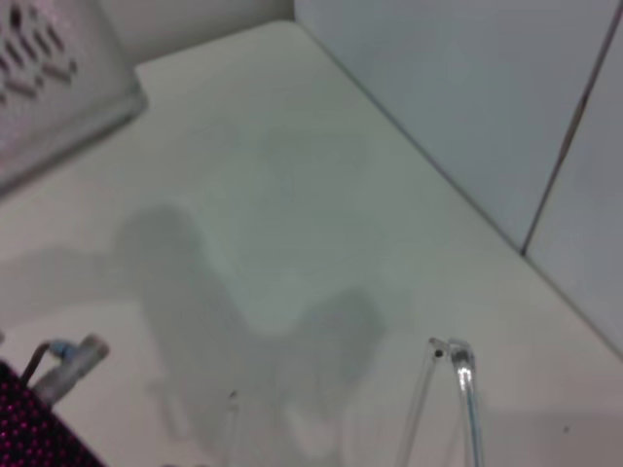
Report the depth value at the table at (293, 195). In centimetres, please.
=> In this image, the depth of the table at (293, 195) is roughly 54.2 centimetres.
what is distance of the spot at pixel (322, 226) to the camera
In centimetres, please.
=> The range from the camera to the spot at pixel (322, 226) is 51.8 centimetres.
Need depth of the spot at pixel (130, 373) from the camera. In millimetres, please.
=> The distance between the lens and the spot at pixel (130, 373) is 434 millimetres.
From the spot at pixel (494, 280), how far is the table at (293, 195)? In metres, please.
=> The spot at pixel (494, 280) and the table at (293, 195) are 0.191 metres apart.
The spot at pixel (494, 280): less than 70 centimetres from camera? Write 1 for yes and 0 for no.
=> 1
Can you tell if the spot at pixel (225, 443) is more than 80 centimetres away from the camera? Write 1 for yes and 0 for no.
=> 0
